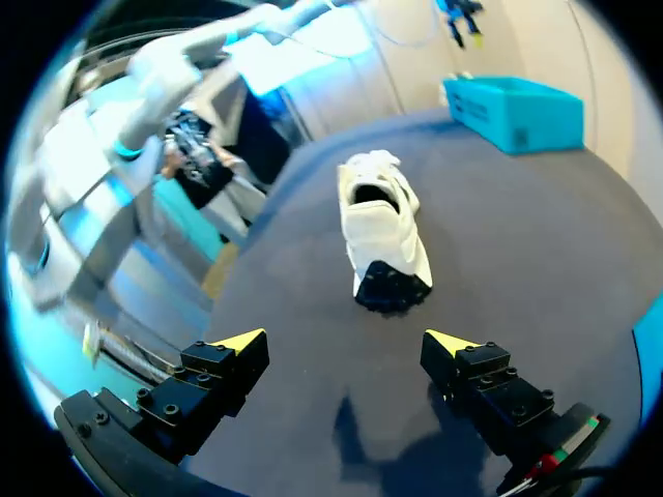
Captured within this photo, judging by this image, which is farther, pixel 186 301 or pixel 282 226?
pixel 186 301

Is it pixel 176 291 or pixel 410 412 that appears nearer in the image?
pixel 410 412

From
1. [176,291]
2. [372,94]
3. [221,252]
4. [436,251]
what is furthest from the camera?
[221,252]

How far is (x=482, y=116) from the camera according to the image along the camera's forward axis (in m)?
0.371

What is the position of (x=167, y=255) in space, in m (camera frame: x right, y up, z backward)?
(-0.610, -0.001, -0.561)

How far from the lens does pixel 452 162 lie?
0.388 meters

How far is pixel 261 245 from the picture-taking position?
440 mm

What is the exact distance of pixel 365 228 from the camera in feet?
0.568

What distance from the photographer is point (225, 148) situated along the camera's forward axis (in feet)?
5.651

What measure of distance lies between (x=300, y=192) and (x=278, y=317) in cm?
36.1

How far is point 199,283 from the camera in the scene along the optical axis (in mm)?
1998

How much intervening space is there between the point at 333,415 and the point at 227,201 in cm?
139.8

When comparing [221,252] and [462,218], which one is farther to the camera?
[221,252]

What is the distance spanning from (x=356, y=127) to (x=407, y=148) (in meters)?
0.434

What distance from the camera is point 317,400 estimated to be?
0.190 m

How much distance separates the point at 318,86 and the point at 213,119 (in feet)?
4.750

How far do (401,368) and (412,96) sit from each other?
6.918 feet

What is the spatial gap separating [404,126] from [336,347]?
0.707m

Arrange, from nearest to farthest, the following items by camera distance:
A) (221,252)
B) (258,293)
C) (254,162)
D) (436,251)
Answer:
(436,251) → (258,293) → (254,162) → (221,252)

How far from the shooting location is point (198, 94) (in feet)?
5.426

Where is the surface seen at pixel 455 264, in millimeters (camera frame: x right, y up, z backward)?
(132, -12, -240)

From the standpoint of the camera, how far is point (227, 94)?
1699 mm

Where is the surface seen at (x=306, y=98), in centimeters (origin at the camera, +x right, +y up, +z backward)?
(-37.0, 144.1, -161.7)
